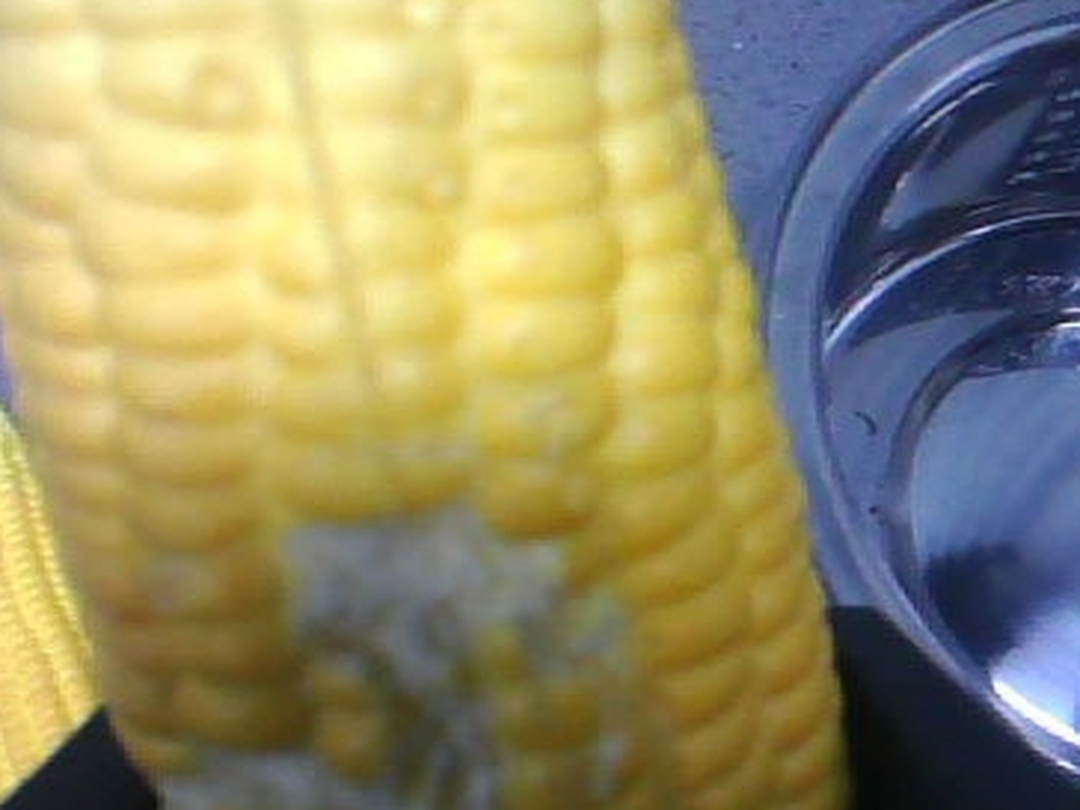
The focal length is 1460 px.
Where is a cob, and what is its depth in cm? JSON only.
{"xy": [369, 289], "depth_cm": 7.7}
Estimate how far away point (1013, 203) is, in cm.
40.6
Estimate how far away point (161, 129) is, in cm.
7.5
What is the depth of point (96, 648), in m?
0.089
